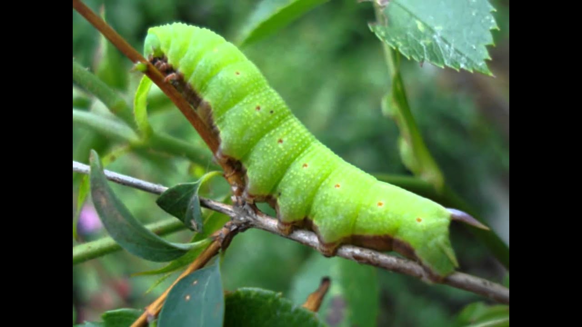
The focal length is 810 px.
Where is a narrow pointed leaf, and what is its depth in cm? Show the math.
Location: (128, 223)
Endpoints: (89, 159), (165, 260)
Span in the image = sqrt((165 - 89)^2 + (260 - 159)^2) = 126 px
Actual span ≈ 1.4 cm
Distance = focal length * actual span / span in the image = 810 * 1.4 / 126 = 9.0 cm
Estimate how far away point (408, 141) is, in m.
0.116
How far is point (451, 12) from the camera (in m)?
0.099
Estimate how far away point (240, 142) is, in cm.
10.3
